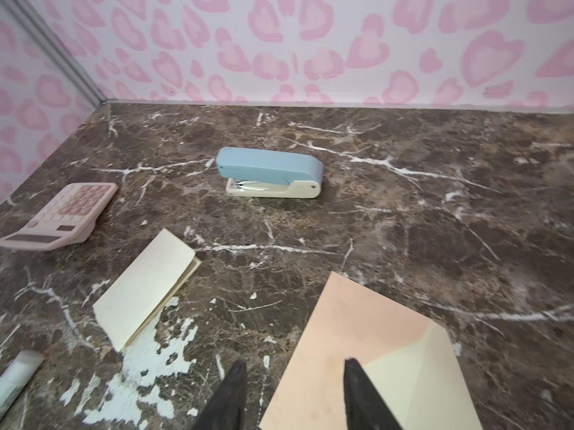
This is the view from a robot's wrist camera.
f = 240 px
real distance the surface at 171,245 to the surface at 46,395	20 centimetres
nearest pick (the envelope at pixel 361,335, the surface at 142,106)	The envelope at pixel 361,335
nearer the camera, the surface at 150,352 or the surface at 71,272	The surface at 150,352
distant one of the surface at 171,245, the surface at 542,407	The surface at 171,245
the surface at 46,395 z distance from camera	29 centimetres
